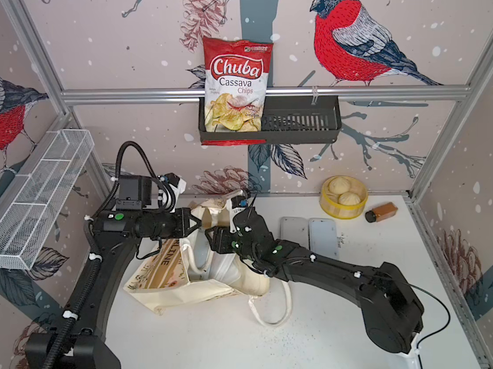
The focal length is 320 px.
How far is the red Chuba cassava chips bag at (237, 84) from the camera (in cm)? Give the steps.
Real span ≈ 17.2 cm
Opposite edges: (205, 84), (269, 84)
Span in the image = 269 − 205 = 64 px
Depth = focal length × real span / span in the image = 320 × 17.2 / 64 = 86.0 cm
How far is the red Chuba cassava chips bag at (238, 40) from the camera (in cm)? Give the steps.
Real span ≈ 18.4 cm
Opposite edges: (203, 36), (273, 43)
Span in the image = √((273 − 203)² + (43 − 36)²) = 70 px
Depth = focal length × real span / span in the image = 320 × 18.4 / 70 = 84.1 cm
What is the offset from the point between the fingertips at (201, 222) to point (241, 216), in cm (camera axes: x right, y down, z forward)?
10.0, -1.4, -7.5
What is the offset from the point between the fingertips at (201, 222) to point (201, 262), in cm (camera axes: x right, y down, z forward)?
-1.4, 11.1, 8.6
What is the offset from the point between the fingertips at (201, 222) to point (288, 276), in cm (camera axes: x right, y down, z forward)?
19.8, 11.2, -13.7
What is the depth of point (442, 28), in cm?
83.8
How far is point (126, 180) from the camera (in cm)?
61.8
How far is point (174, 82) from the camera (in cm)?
94.9
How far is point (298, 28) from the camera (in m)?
0.853
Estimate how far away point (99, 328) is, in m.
0.500
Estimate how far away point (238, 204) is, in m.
0.794
